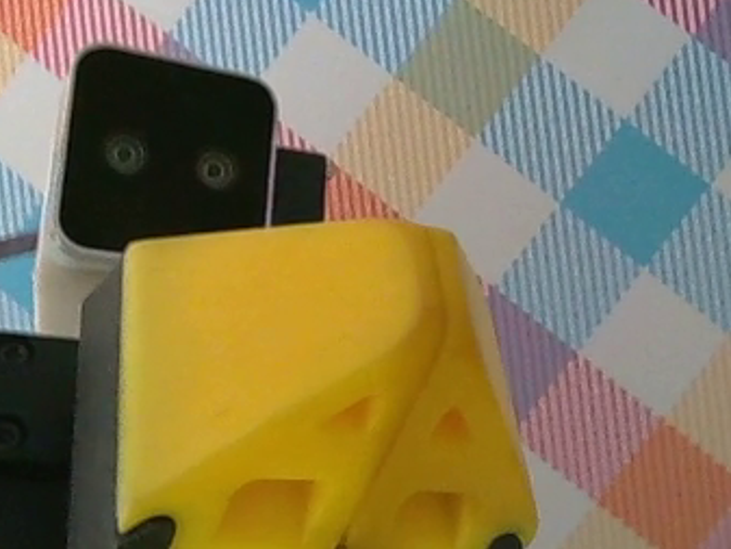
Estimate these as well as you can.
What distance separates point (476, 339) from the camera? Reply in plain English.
It's about 3.2 in away.
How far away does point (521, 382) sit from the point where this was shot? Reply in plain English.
That's 27.6 in.
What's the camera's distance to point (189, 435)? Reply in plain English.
Close to 3.2 in.
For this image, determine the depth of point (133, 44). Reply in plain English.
I'd say 28.4 in.
